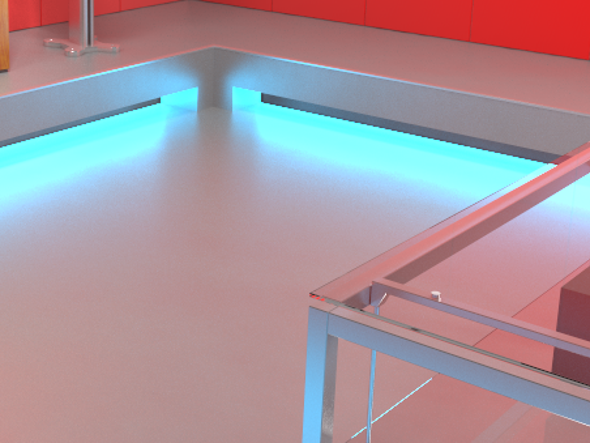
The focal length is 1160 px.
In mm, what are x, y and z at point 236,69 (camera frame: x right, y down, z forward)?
(-228, -597, 4541)

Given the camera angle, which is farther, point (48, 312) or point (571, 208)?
point (48, 312)

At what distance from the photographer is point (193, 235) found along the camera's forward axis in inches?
130

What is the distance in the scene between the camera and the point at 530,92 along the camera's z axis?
405 cm

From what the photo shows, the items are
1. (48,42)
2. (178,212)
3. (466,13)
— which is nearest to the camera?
(178,212)

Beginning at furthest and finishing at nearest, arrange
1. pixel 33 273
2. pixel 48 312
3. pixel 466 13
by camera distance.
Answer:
pixel 466 13, pixel 33 273, pixel 48 312

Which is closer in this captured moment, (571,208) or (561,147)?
(571,208)

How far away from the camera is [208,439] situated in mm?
2289

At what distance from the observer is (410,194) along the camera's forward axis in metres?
3.75

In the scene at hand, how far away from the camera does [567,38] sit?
15.1 feet

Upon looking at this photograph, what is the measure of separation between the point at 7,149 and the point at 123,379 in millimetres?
1732

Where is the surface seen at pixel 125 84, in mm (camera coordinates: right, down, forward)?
(-618, -501, 4191)

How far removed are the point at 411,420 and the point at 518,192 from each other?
364mm

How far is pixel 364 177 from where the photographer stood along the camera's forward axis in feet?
12.8

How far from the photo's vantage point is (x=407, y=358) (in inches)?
47.6

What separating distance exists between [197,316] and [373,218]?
882mm

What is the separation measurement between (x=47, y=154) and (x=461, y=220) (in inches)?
106

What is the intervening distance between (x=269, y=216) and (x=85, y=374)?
1111 millimetres

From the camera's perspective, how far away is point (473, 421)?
1451 millimetres

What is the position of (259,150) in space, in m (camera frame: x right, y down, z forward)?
(-0.13, -0.25, 4.11)

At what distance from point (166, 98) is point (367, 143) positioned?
2.95ft

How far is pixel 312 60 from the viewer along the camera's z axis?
4387mm

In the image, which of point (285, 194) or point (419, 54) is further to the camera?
point (419, 54)
